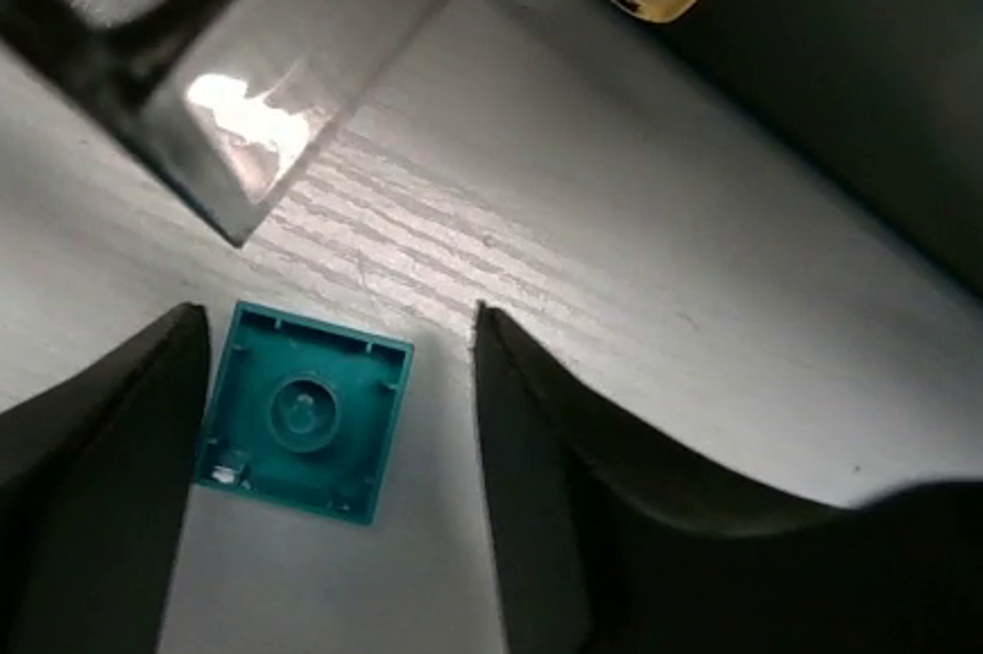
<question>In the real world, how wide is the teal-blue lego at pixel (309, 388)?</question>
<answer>I'd say 3cm.</answer>
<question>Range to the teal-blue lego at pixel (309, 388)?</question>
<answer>Close to 15cm.</answer>
